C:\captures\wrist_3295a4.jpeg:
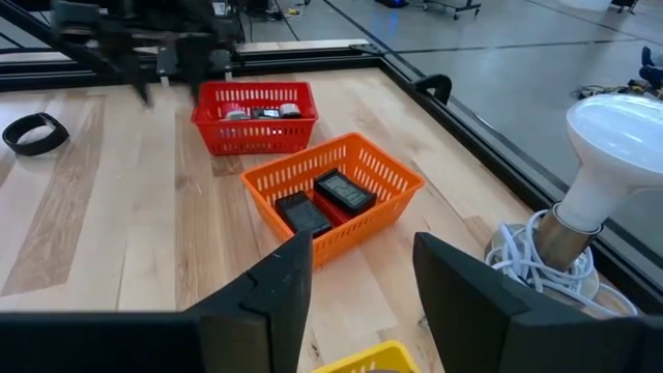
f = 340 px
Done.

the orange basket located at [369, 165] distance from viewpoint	15.6 inches
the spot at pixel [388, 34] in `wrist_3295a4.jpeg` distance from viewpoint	142.6 inches
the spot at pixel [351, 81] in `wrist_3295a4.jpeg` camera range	25.9 inches
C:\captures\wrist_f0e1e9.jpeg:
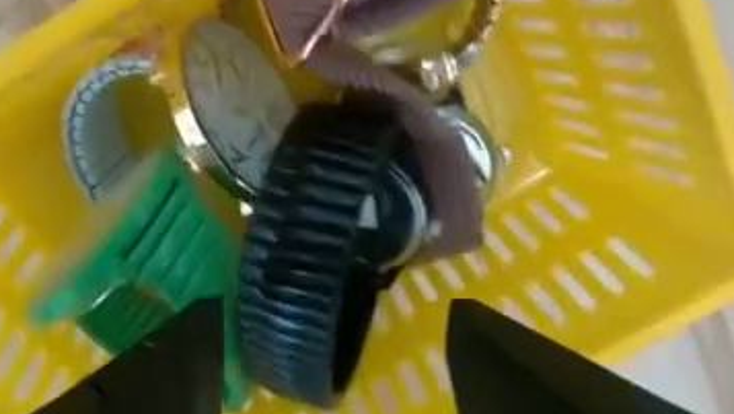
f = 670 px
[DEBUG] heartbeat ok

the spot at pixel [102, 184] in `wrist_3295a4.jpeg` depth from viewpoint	15.1 inches
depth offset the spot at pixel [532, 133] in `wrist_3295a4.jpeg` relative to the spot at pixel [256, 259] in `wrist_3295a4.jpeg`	78.5 inches
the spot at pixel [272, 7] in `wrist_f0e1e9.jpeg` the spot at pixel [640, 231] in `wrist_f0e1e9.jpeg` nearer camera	The spot at pixel [272, 7] in `wrist_f0e1e9.jpeg`
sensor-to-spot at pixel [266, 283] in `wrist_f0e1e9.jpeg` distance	5.0 inches
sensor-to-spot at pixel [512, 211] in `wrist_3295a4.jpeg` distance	16.0 inches
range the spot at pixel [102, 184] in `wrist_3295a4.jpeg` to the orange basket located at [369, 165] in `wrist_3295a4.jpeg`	12.2 inches
